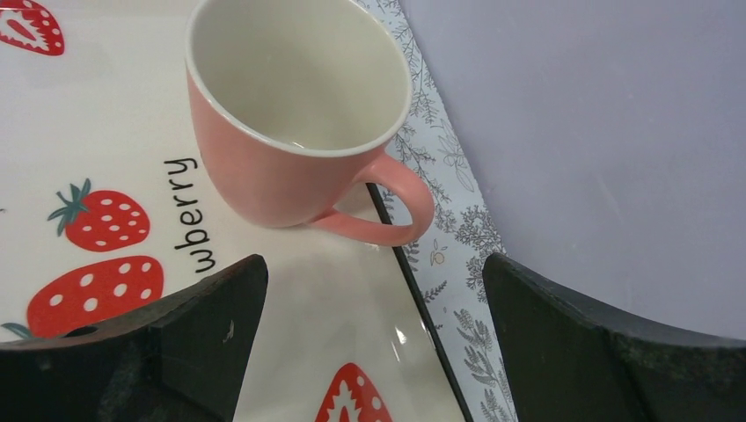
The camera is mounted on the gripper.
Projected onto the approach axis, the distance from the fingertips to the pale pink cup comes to 77 mm.
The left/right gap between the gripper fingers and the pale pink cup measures 34 mm left.
